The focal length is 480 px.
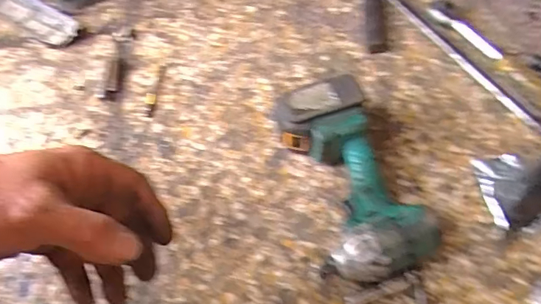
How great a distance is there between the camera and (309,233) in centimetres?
57.8

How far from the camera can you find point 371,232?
1.680 feet

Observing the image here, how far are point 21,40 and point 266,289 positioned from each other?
56.7 cm

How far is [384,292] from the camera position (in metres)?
0.52

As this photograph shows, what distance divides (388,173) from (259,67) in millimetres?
259

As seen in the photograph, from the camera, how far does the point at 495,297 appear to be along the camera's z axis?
1.732ft

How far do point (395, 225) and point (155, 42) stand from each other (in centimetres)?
48.0

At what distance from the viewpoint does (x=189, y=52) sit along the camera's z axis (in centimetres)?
75.1

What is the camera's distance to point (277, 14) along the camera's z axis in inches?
31.76

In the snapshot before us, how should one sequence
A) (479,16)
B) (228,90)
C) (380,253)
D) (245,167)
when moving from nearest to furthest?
(380,253), (245,167), (228,90), (479,16)

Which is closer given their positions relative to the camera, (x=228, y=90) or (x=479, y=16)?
(x=228, y=90)

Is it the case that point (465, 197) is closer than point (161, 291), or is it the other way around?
point (161, 291)

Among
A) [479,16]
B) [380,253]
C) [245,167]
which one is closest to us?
[380,253]

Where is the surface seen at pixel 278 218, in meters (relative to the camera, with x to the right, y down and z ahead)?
(0.010, 0.083, 0.590)

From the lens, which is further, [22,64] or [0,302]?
[22,64]

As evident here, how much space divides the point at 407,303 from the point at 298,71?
1.218 feet

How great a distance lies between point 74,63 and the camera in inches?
29.30

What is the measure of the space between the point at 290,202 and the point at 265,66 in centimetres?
23.8

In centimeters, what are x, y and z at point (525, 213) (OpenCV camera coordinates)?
(30.6, 7.4, 57.0)

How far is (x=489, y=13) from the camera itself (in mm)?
816

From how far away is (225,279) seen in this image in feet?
1.79

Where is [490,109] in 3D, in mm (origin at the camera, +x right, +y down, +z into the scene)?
(313, -60, 677)

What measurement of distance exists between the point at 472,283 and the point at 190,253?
1.066 ft
